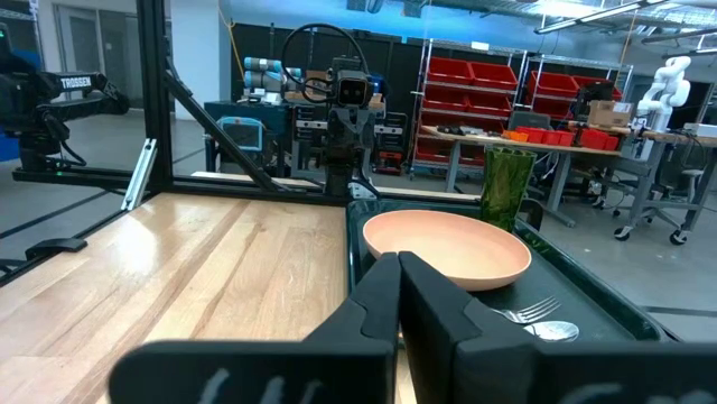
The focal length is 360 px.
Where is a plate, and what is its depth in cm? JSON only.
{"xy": [472, 250], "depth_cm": 56.1}
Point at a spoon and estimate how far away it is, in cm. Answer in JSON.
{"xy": [556, 331], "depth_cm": 38.2}
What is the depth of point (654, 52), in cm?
470.4
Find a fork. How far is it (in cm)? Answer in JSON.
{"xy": [527, 315], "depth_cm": 41.8}
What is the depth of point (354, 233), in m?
0.573
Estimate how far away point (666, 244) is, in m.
3.041
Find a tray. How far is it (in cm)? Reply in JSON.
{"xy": [611, 320], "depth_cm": 42.5}
